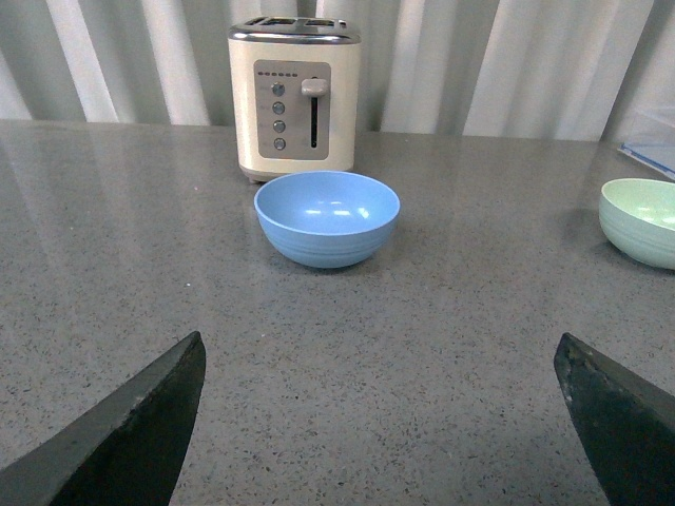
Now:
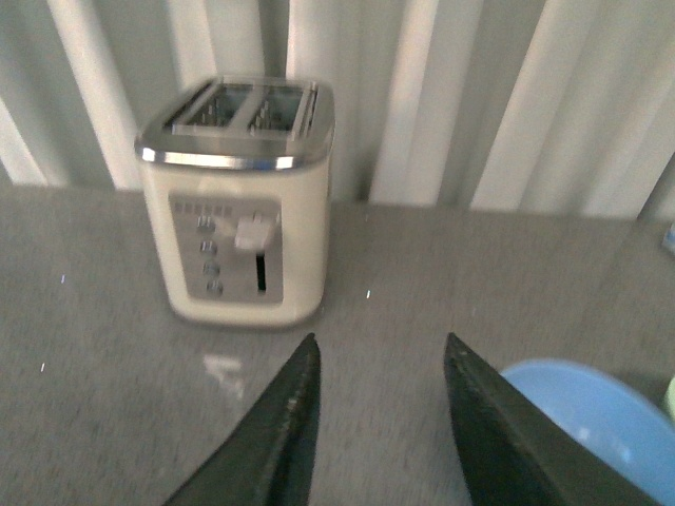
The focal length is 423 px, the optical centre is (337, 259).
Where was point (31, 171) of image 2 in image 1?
[106, 110]
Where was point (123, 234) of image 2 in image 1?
[189, 147]
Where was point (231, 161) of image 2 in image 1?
[298, 37]
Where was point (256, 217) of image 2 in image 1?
[314, 78]
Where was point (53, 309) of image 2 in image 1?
[150, 180]
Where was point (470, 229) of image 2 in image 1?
[464, 147]
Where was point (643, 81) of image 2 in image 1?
[593, 22]
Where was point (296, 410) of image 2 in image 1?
on the gripper
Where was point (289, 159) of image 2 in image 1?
[336, 38]
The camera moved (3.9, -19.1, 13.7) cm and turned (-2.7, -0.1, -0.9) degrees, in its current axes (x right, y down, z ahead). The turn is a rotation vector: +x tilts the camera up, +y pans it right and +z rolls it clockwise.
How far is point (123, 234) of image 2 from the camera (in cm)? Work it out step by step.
Same point in image 1: (189, 147)
Lens distortion: small
Corrected for the turn = (189, 147) rotated by (2.7, 0.1, 0.9) degrees = (190, 123)
Shift in y = 123 - 234 = -111 px
Pixels from centre = 123 - 259 = -136 px
Depth = (focal length * move down - pixels from centre * move ahead) / shift = (423 * (-19.1) - (-136) * 13.7) / (-111) = (-8079.3 - (-1863.2)) / (-111) = -6216.1 / (-111) = 56.0 cm
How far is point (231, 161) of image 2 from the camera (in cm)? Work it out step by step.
Same point in image 1: (298, 37)
Lens distortion: small
Corrected for the turn = (298, 37) rotated by (2.7, 0.1, 0.9) degrees = (301, 10)
Shift in y = 10 - 161 = -151 px
Pixels from centre = 10 - 259 = -249 px
Depth = (focal length * move down - pixels from centre * move ahead) / shift = (423 * (-19.1) - (-249) * 13.7) / (-151) = (-8079.3 - (-3411.3)) / (-151) = -4668 / (-151) = 30.9 cm
